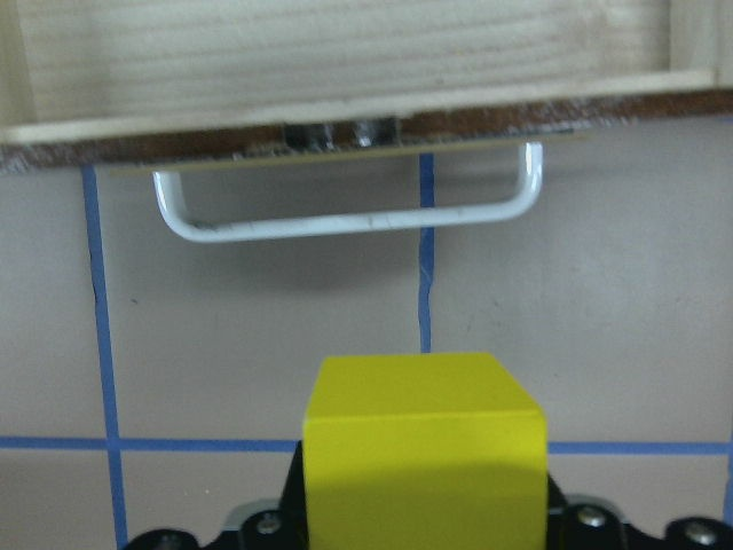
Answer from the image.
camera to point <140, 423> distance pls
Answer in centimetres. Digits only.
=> 41.8
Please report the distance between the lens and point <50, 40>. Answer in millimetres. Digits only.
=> 250
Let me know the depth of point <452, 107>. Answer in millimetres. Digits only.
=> 209
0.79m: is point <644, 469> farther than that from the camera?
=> No.
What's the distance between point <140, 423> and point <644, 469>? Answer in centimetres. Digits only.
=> 39.4
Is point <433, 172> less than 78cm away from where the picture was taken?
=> Yes.
